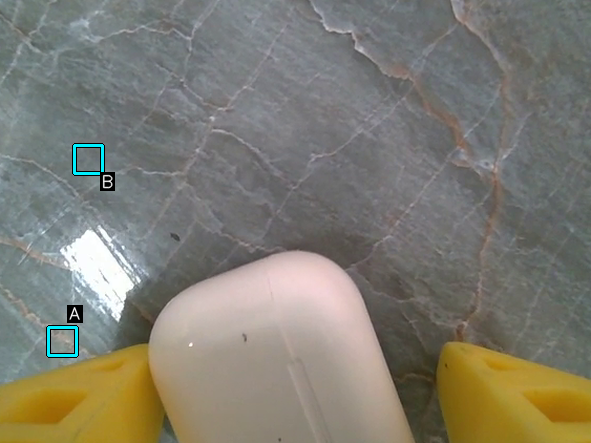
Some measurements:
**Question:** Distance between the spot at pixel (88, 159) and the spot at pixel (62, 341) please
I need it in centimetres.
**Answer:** about 4.3 cm

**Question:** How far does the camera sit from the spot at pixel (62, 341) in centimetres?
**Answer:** about 9.7 cm

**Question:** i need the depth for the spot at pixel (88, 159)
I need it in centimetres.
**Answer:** about 9.3 cm

